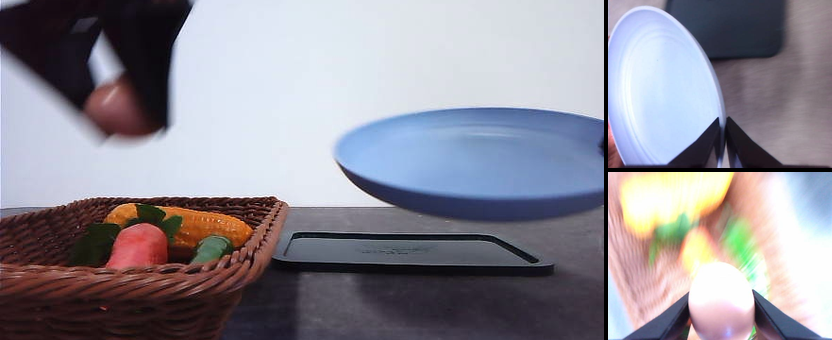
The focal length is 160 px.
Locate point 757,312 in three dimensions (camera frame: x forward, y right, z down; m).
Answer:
(0.102, 0.021, 0.036)

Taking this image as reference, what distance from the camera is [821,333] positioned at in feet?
0.84

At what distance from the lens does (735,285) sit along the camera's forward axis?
9.3 cm

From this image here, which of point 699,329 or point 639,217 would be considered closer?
point 699,329

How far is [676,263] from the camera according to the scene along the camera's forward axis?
0.750 feet

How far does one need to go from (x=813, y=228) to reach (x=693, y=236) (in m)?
0.19

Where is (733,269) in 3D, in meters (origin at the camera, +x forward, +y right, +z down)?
(0.103, 0.006, 0.009)

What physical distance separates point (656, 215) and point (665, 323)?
142 mm

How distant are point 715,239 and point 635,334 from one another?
17.3 centimetres

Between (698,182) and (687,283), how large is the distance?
0.14m

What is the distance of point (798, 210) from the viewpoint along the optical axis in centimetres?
25.7

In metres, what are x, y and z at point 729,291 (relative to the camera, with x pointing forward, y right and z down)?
(0.089, 0.003, 0.020)

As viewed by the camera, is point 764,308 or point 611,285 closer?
point 764,308

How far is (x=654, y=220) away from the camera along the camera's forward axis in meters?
0.19

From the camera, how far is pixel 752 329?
0.10 m

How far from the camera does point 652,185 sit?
7.43 inches

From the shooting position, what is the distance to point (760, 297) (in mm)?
112

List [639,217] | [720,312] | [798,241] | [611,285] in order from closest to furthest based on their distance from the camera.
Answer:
[720,312]
[639,217]
[611,285]
[798,241]

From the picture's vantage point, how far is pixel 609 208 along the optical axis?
0.637 feet

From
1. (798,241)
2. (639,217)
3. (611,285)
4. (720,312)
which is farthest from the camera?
(798,241)

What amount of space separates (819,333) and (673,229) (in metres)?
0.27

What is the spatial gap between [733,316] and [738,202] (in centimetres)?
18.7
